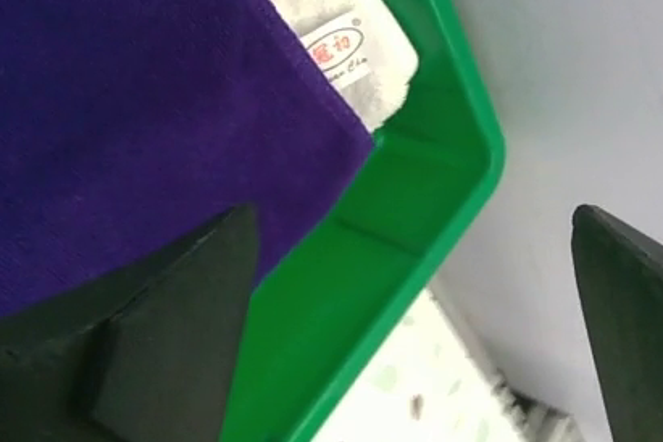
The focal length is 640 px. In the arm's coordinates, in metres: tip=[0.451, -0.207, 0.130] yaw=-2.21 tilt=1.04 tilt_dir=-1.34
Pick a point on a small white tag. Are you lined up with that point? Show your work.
Small white tag: at (336, 45)
Going straight down, the gripper lands at: (245, 177)
Gap right in the image ≈ 0.040 m
Gap up in the image ≈ 0.040 m
Image right, in the arm's axes = (cos(yaw), sin(yaw)) = (cos(-2.21), sin(-2.21)) = (-0.597, -0.803)
Image up, in the arm's axes = (-sin(yaw), cos(yaw)) = (0.803, -0.597)
Move = gap right × image right + gap up × image up = 0.040 × (-0.597, -0.803) + 0.040 × (0.803, -0.597) = (0.008, -0.056) m
Target = tip + move = (0.451, -0.207) + (0.008, -0.056) = (0.459, -0.263) m
Distance to move = √(0.008² + (-0.056)²) = 0.057 m
Lined up (within 0.02 m)? 0.057 ≥ 0.02, so no
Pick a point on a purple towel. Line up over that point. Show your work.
Purple towel: at (104, 86)
Going straight down, the gripper lands at: (245, 177)
Gap right in the image ≈ -0.040 m
Gap up in the image ≈ 0.030 m
Image right, in the arm's axes = (cos(yaw), sin(yaw)) = (cos(-2.21), sin(-2.21)) = (-0.597, -0.803)
Image up, in the arm's axes = (-sin(yaw), cos(yaw)) = (0.803, -0.597)
Move = gap right × image right + gap up × image up = -0.040 × (-0.597, -0.803) + 0.030 × (0.803, -0.597) = (0.048, 0.014) m
Target = tip + move = (0.451, -0.207) + (0.048, 0.014) = (0.499, -0.193) m
Distance to move = √(0.048² + 0.014²) = 0.050 m
Lined up to begin with (within 0.02 m)? 0.050 ≥ 0.02, so no
